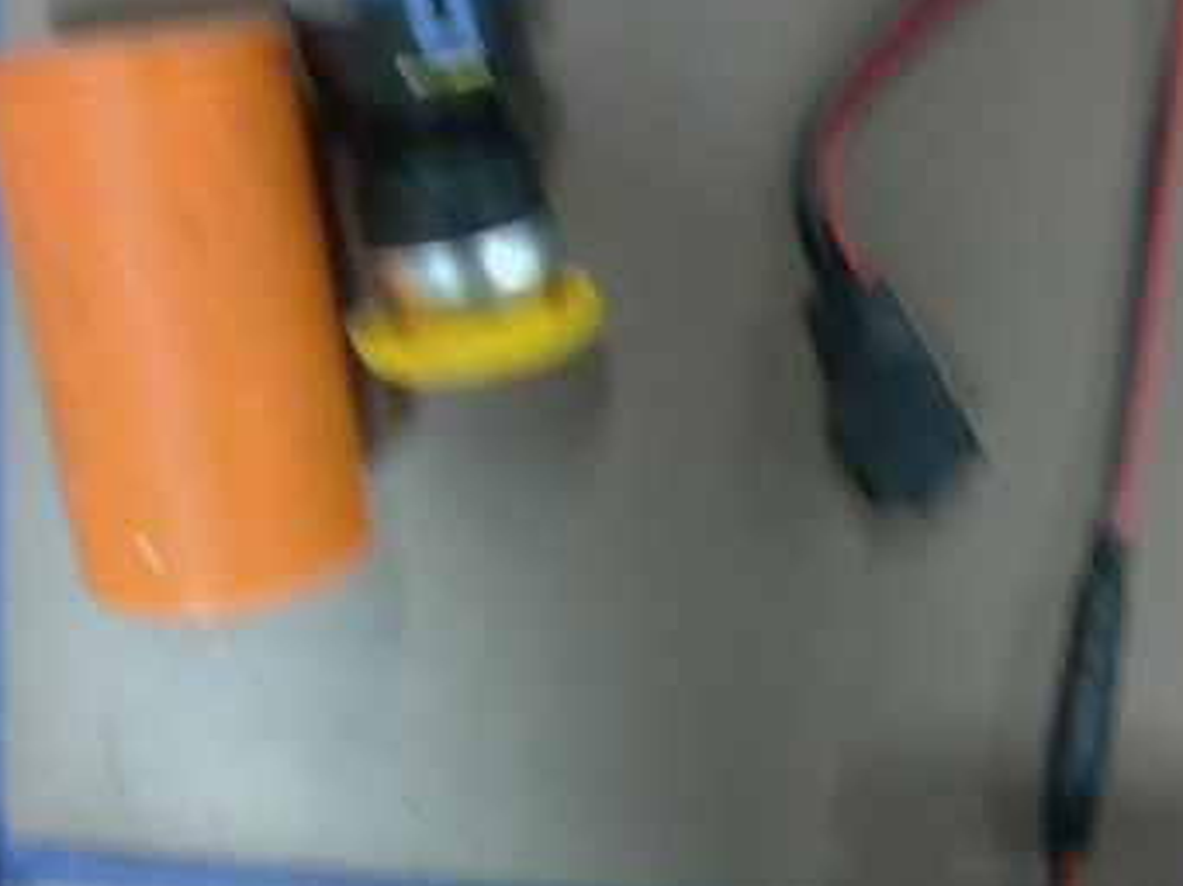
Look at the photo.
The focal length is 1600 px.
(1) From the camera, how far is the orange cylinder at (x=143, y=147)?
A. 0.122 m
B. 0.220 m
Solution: B
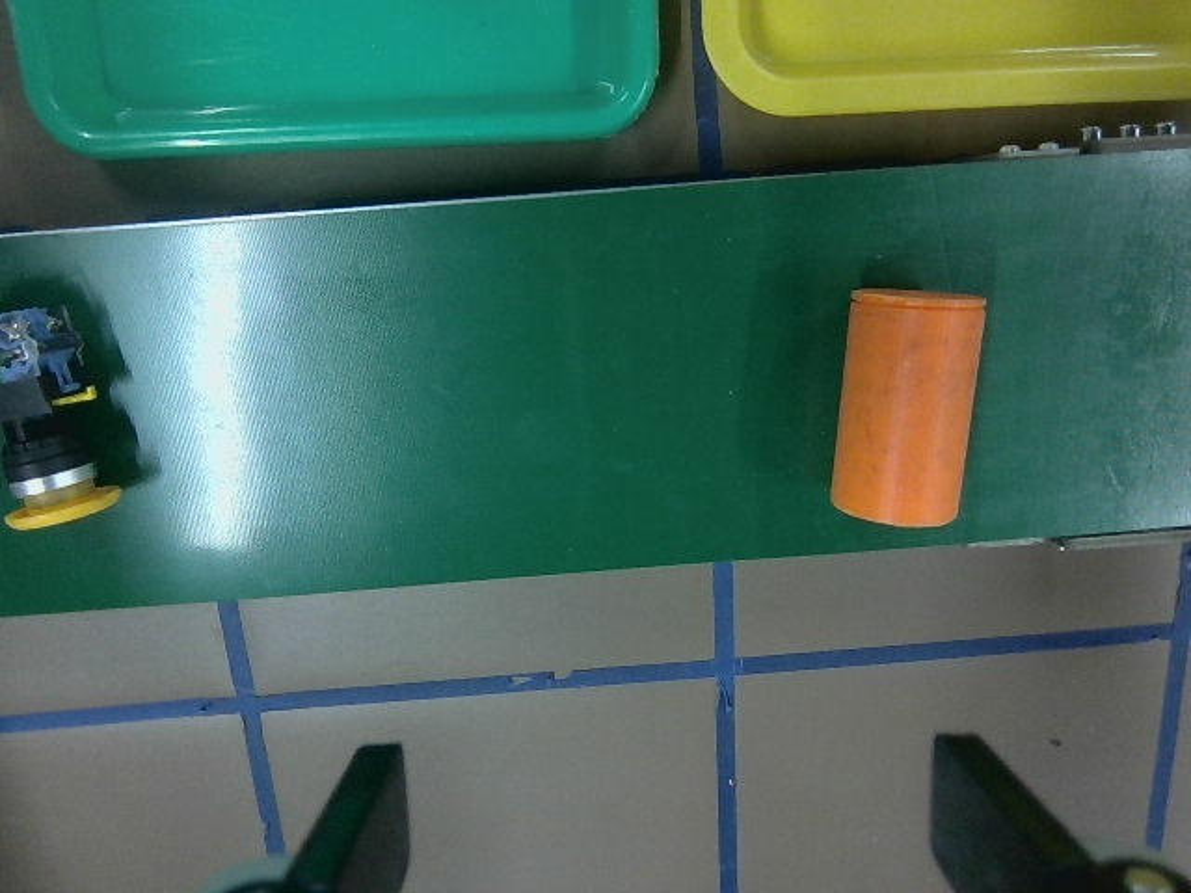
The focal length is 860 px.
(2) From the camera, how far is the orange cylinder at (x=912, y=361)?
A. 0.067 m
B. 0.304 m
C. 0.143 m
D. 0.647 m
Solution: B
